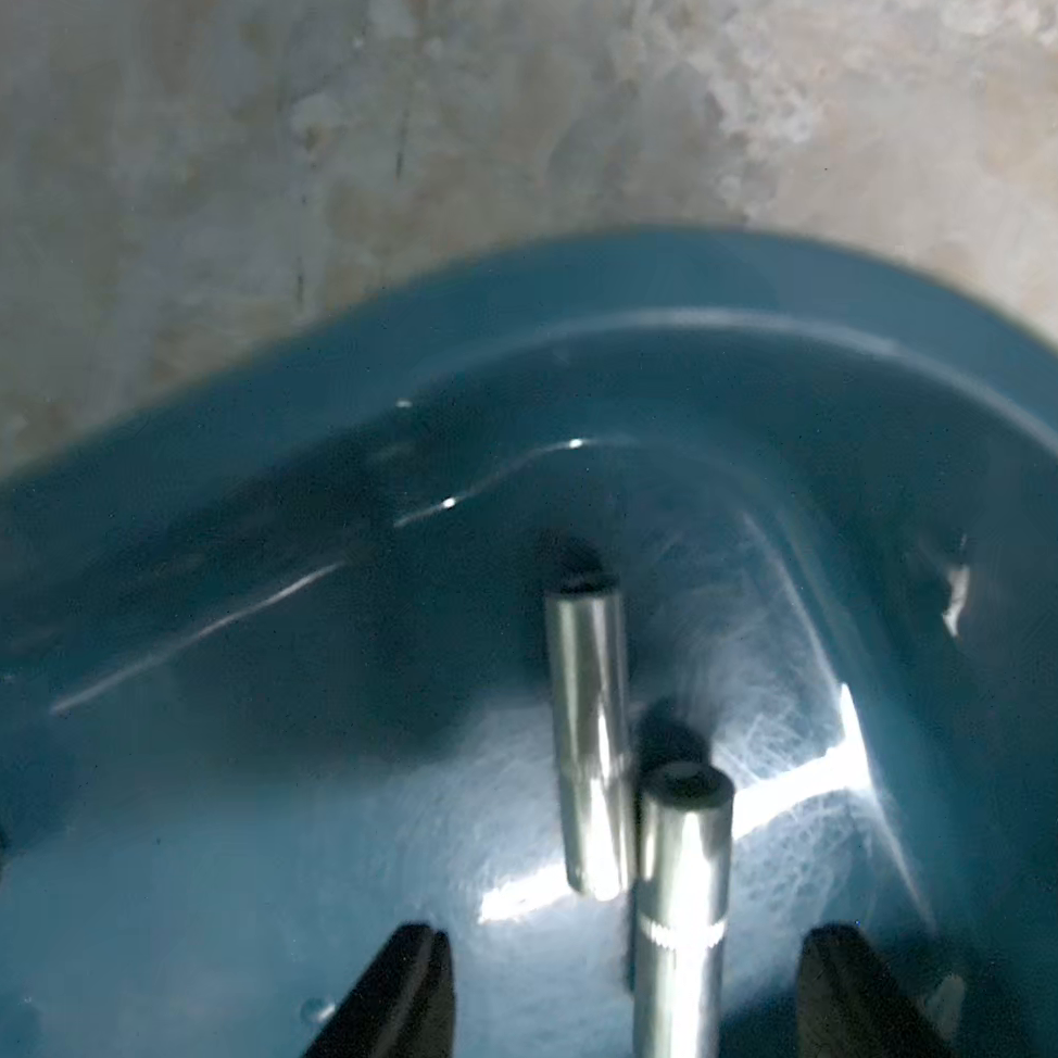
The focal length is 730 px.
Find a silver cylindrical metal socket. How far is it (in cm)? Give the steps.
Location: (685, 792)
Edge pixels: (636, 921), (726, 925)
Apparent span = sqrt((726 - 636)^2 + (925 - 921)^2) = 90 px
Actual span ≈ 1.5 cm
Depth = focal length * actual span / apparent span = 730 * 1.5 / 90 = 12.2 cm
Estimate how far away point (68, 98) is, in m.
0.10
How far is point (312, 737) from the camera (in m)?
0.12
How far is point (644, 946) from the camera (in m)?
0.12
